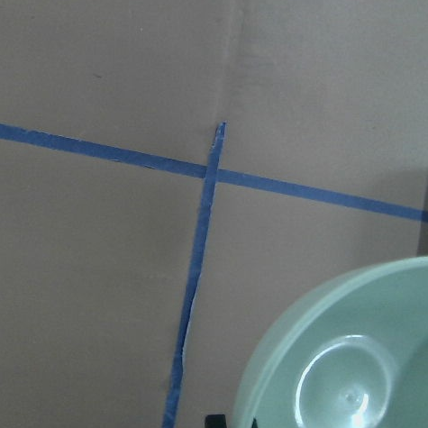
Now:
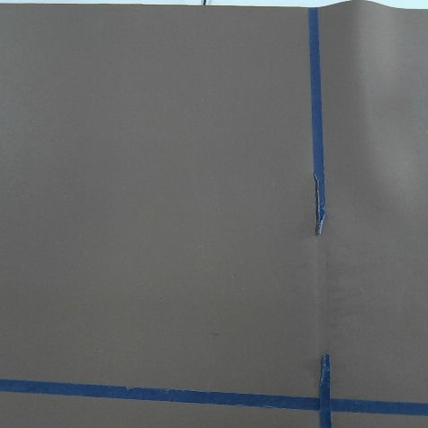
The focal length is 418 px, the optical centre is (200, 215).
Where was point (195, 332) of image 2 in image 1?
[71, 69]
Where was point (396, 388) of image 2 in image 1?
[285, 168]
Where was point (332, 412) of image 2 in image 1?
[218, 182]
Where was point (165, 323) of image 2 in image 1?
[32, 49]
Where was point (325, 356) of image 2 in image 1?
[222, 124]
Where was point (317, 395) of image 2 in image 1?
[205, 162]
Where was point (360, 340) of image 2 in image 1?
[261, 114]
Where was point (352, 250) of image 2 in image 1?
[273, 16]
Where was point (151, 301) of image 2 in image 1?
[16, 17]
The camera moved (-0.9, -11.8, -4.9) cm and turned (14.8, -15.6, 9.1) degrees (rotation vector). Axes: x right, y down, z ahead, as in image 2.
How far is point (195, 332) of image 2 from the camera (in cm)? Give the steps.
Same point in image 1: (71, 69)
Lens distortion: small
Corrected for the turn = (71, 69) rotated by (-14.8, 15.6, -9.1) degrees = (181, 198)
Shift in y = 198 - 332 = -134 px
Pixels from centre = 198 - 215 = -17 px
Depth = (focal length * move down - pixels from centre * move ahead) / shift = (418 * (-11.8) - (-17) * (-4.9)) / (-134) = (-4932.4 - 83.3) / (-134) = -5015.7 / (-134) = 37.4 cm
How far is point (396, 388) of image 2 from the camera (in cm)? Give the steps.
Same point in image 1: (285, 168)
Lens distortion: small
Corrected for the turn = (285, 168) rotated by (-14.8, 15.6, -9.1) degrees = (413, 254)
Shift in y = 254 - 388 = -134 px
Pixels from centre = 254 - 215 = 39 px
Depth = (focal length * move down - pixels from centre * move ahead) / shift = (418 * (-11.8) - 39 * (-4.9)) / (-134) = (-4932.4 - (-191.1)) / (-134) = -4741.3 / (-134) = 35.4 cm
